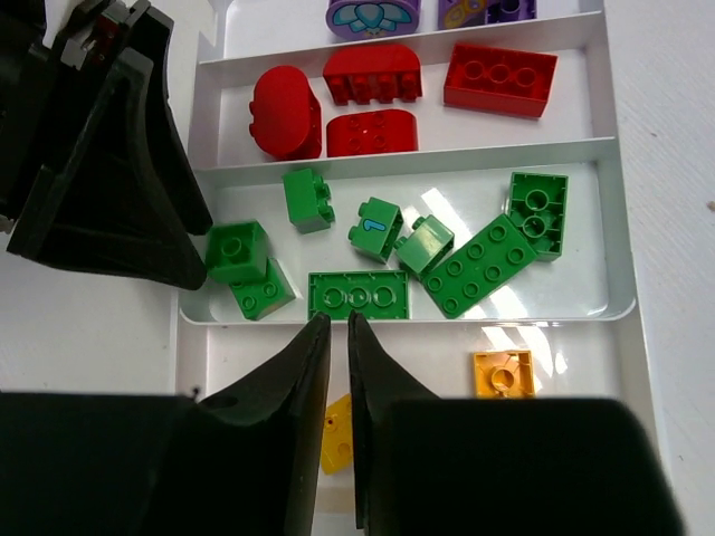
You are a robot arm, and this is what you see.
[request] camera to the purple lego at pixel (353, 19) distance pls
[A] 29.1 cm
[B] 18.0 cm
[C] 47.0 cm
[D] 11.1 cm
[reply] A
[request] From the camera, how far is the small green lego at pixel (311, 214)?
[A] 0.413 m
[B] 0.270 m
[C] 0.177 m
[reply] B
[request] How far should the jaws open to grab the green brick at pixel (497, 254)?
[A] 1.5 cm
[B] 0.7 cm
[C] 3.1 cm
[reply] C
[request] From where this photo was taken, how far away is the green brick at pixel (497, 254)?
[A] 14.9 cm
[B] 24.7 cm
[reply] B
